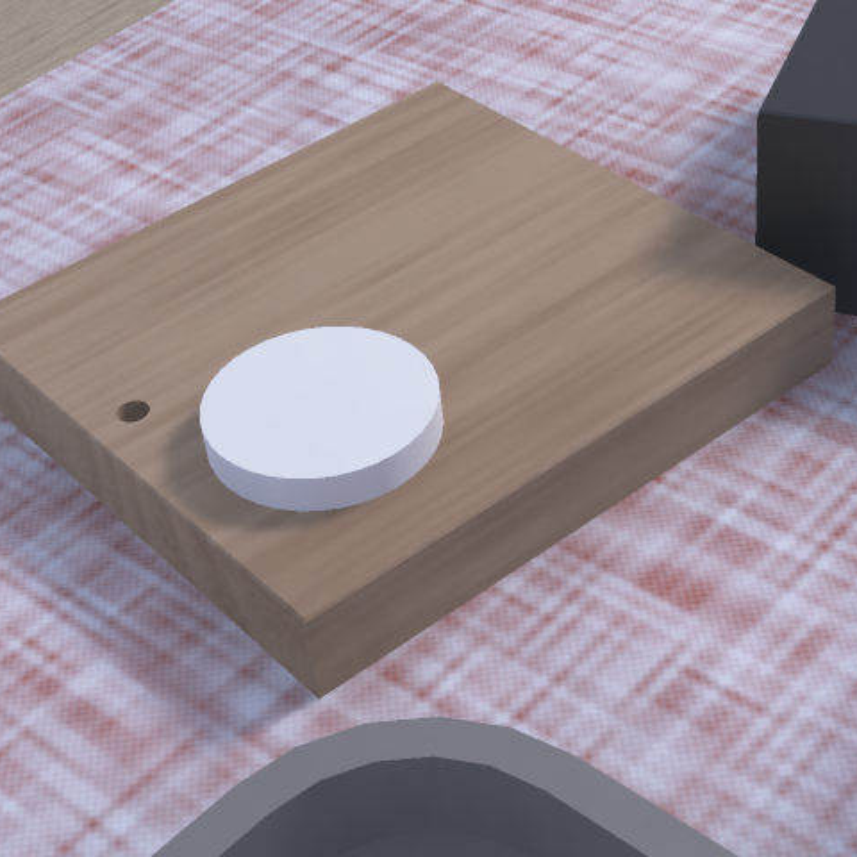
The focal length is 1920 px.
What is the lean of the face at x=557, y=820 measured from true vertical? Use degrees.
0

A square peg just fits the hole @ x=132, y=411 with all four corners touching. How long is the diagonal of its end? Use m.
0.006

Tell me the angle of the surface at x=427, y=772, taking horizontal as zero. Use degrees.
90

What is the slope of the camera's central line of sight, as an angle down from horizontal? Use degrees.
39

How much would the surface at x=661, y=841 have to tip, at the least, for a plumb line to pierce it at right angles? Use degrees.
0

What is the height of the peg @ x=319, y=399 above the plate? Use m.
0.007

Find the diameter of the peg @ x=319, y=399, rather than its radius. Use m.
0.042

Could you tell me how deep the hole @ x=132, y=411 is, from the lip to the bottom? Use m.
0.004

